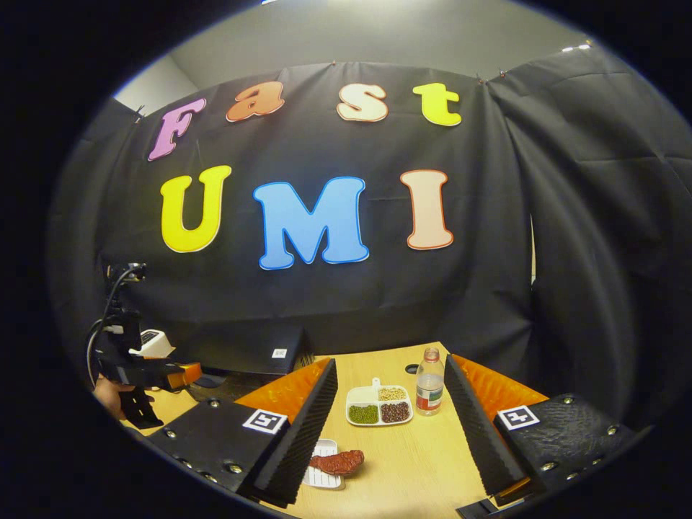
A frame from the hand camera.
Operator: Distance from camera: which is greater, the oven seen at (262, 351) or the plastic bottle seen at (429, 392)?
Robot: The oven.
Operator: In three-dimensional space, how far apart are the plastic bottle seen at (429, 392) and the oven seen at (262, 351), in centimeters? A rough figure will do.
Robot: 38 cm.
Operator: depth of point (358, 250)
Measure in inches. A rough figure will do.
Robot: 28 in.
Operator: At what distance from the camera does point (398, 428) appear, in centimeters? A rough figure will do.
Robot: 37 cm.
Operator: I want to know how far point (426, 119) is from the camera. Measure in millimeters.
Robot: 662 mm.
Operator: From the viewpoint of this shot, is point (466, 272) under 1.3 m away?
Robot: Yes.
